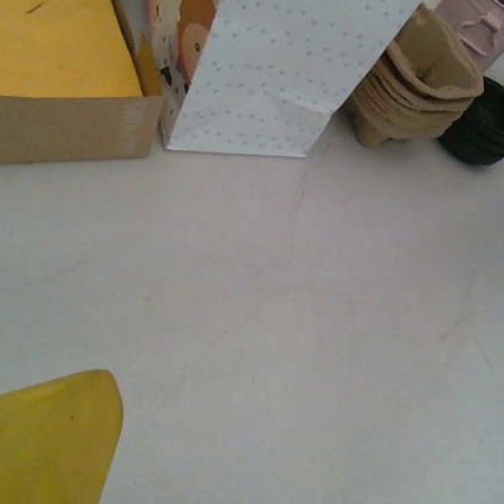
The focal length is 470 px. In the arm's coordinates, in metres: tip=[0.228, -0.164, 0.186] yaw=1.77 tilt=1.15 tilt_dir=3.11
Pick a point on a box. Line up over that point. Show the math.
Box: at (32, 126)
Where the gripper would land: (155, 491)
Gap right in the image ≈ -0.106 m
Gap up in the image ≈ 0.161 m
Image right, in the arm's axes = (cos(yaw), sin(yaw)) = (cos(1.77), sin(1.77)) = (-0.198, 0.980)
Image up, in the arm's axes = (-sin(yaw), cos(yaw)) = (-0.980, -0.198)
Move = gap right * image right + gap up * image up = -0.106 * (-0.198, 0.980) + 0.161 * (-0.980, -0.198) = (-0.137, -0.136) m
Goal = tip + move = (0.228, -0.164) + (-0.137, -0.136) = (0.091, -0.300) m
Length of the move = sqrt((-0.137)^2 + (-0.136)^2) = 0.193 m
Lined up already (within 0.02 m)? 0.193 >= 0.02, so no
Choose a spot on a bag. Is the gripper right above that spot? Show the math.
Bag: at (303, 31)
Where the gripper would land: (155, 491)
Gap right in the image ≈ 0.015 m
Gap up in the image ≈ 0.221 m
Image right, in the arm's axes = (cos(yaw), sin(yaw)) = (cos(1.77), sin(1.77)) = (-0.198, 0.980)
Image up, in the arm's axes = (-sin(yaw), cos(yaw)) = (-0.980, -0.198)
Move = gap right * image right + gap up * image up = 0.015 * (-0.198, 0.980) + 0.221 * (-0.980, -0.198) = (-0.220, -0.029) m
Goal = tip + move = (0.228, -0.164) + (-0.220, -0.029) = (0.008, -0.193) m
Length of the move = sqrt((-0.220)^2 + (-0.029)^2) = 0.222 m
Lined up (within 0.02 m)? 0.222 >= 0.02, so no
